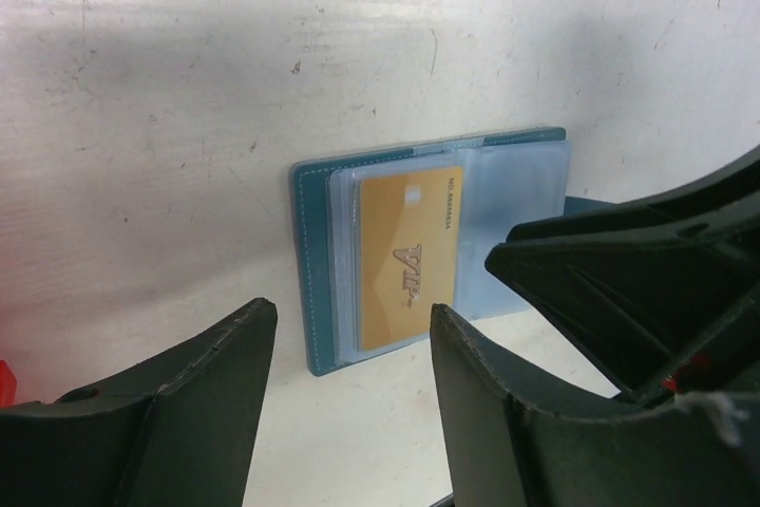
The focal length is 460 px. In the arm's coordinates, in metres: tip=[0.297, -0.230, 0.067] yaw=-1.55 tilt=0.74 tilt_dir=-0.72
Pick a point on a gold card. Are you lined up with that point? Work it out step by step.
Gold card: pixel (410, 203)
Where the gripper would land if lowered vertically: (284, 256)
Error right in the image: about 0.061 m
Error up in the image: about 0.018 m
Image right, in the arm's axes = (cos(yaw), sin(yaw)) = (cos(-1.55), sin(-1.55)) = (0.021, -1.000)
Image up, in the arm's axes = (-sin(yaw), cos(yaw)) = (1.000, 0.021)
Move = error right * image right + error up * image up = 0.061 * (0.021, -1.000) + 0.018 * (1.000, 0.021) = (0.019, -0.061) m
Target = tip + move = (0.297, -0.230) + (0.019, -0.061) = (0.316, -0.291) m
Length of the move = sqrt(0.019^2 + (-0.061)^2) = 0.064 m
Lined up (within 0.02 m)? 0.064 >= 0.02, so no
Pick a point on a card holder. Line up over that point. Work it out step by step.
Card holder: pixel (507, 166)
Where the gripper would land if lowered vertically: (284, 256)
Error right in the image: about 0.125 m
Error up in the image: about 0.029 m
Image right, in the arm's axes = (cos(yaw), sin(yaw)) = (cos(-1.55), sin(-1.55)) = (0.021, -1.000)
Image up, in the arm's axes = (-sin(yaw), cos(yaw)) = (1.000, 0.021)
Move = error right * image right + error up * image up = 0.125 * (0.021, -1.000) + 0.029 * (1.000, 0.021) = (0.032, -0.124) m
Target = tip + move = (0.297, -0.230) + (0.032, -0.124) = (0.329, -0.354) m
Length of the move = sqrt(0.032^2 + (-0.124)^2) = 0.128 m
Lined up to begin with (within 0.02 m)? 0.128 >= 0.02, so no
